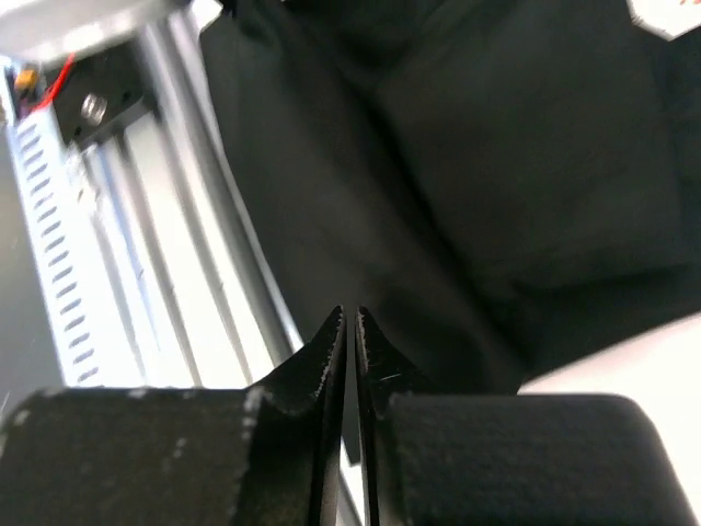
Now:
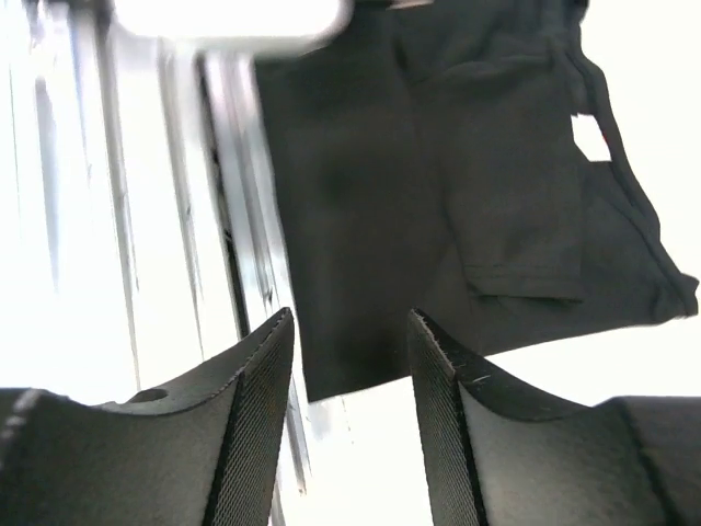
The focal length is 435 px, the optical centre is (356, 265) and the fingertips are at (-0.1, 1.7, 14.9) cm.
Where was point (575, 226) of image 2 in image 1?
[661, 150]
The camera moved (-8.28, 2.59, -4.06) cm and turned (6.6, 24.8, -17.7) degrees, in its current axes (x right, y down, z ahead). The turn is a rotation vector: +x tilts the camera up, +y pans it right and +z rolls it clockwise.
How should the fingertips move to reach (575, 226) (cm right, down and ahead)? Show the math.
In image 1: (661, 150)
Lens distortion: small
With the camera's turn undone = (661, 150) rotated by (-6.6, -24.8, 17.7) degrees = (444, 271)
Parallax in x = 444 - 575 = -131 px
Pixels from centre = 444 - 356 = 88 px
Depth = (focal length · move right - pixels from centre · move ahead) / parallax = (435 · (-8.28) - 88 · (-4.06)) / (-131) = (-3601.8 - (-357.28)) / (-131) = -3244.52 / (-131) = 24.8 cm
Right of the camera = (x - centre x) · depth / focal length = (575 - 356) · 24.8 / 435 = 12.5 cm
Down from the camera = (y - centre y) · depth / focal length = (226 - 265) · 24.8 / 435 = -2.2 cm
Offset = (right, down, depth) - fingertips = (12.5, -2.2, 24.8) - (-0.1, 1.7, 14.9) = (12.6, -3.9, 9.9) cm
Is that point where the fingertips would close? no
